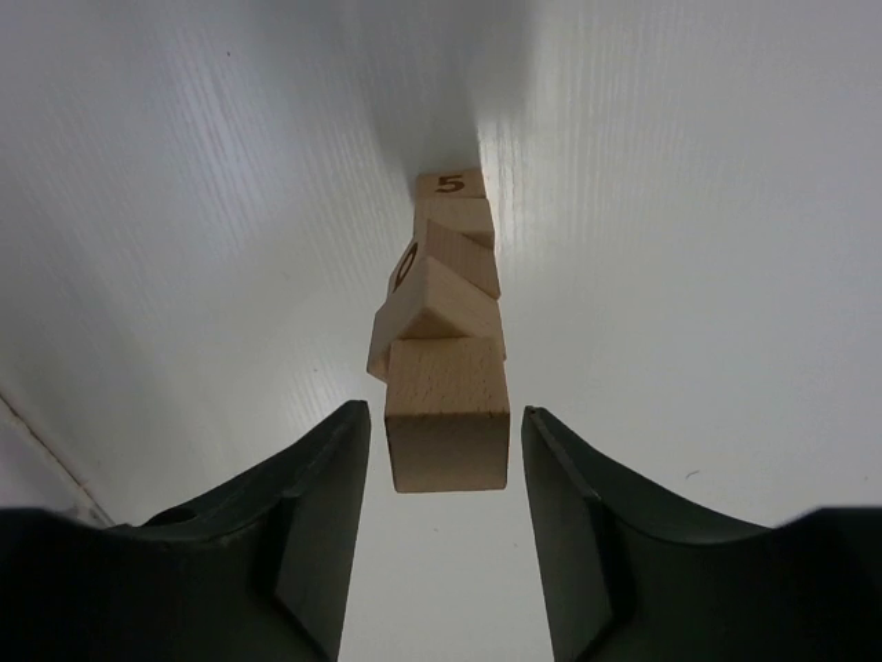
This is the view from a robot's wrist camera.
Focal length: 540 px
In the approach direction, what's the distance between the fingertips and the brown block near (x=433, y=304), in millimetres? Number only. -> 23
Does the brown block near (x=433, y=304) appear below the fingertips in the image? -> no
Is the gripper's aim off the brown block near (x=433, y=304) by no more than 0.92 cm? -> no
